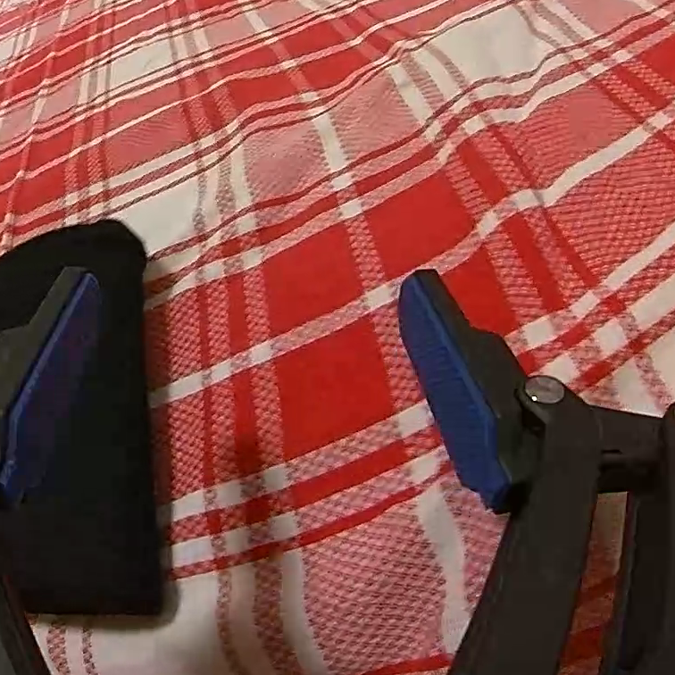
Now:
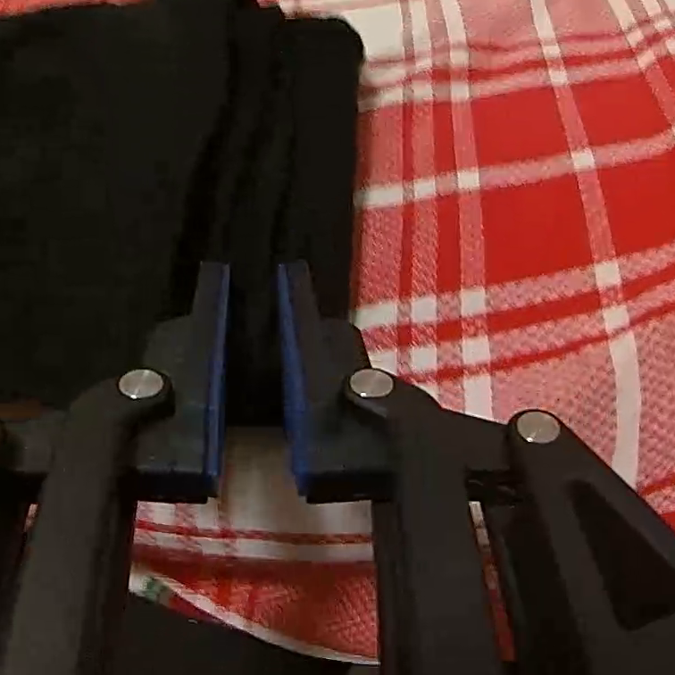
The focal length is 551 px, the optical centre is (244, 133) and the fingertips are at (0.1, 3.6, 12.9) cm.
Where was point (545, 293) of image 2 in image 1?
[347, 455]
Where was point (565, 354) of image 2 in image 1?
[373, 516]
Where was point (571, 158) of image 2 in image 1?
[366, 299]
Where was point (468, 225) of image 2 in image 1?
[264, 401]
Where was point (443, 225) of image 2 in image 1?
[240, 405]
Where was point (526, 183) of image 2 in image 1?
[319, 339]
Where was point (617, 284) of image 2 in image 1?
[424, 429]
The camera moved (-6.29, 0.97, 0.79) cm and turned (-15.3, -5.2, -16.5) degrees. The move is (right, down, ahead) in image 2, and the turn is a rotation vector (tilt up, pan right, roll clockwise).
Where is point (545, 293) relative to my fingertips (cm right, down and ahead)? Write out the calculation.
Match in image 1: (347, 455)
Lens distortion: too large to triangulate
Depth by eye ≈ 12.7 cm
Right of the camera ≈ 8.1 cm
Down from the camera ≈ 4.3 cm
Offset = (right, down, depth) − fingertips = (8.1, 4.3, 12.7) − (0.1, 3.6, 12.9) = (8.0, 0.7, -0.2) cm
If I closed now, would that point be between the fingertips? no
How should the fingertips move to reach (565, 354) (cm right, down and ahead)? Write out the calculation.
Match in image 1: (373, 516)
Lens distortion: too large to triangulate
Depth by eye ≈ 11.3 cm
Right of the camera ≈ 8.1 cm
Down from the camera ≈ 5.5 cm
Offset = (right, down, depth) − fingertips = (8.1, 5.5, 11.3) − (0.1, 3.6, 12.9) = (8.0, 1.9, -1.6) cm
If I closed now, would that point be between the fingertips? no
